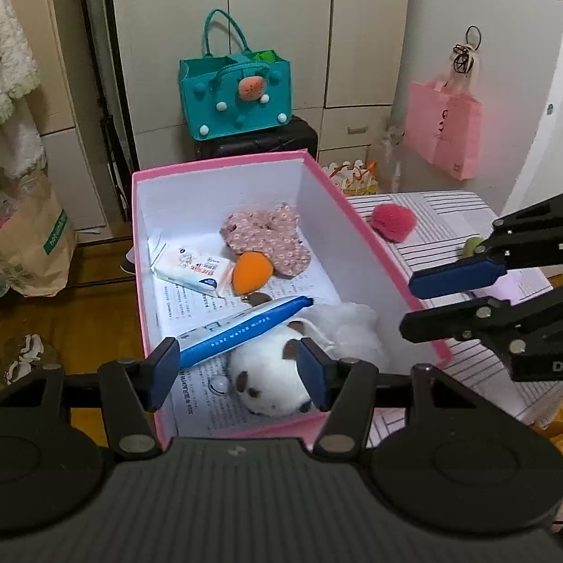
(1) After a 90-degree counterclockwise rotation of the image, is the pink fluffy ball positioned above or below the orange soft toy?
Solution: Above
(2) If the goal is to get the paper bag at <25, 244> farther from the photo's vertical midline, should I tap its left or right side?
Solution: Right
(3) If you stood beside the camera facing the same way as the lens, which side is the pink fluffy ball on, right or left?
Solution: Right
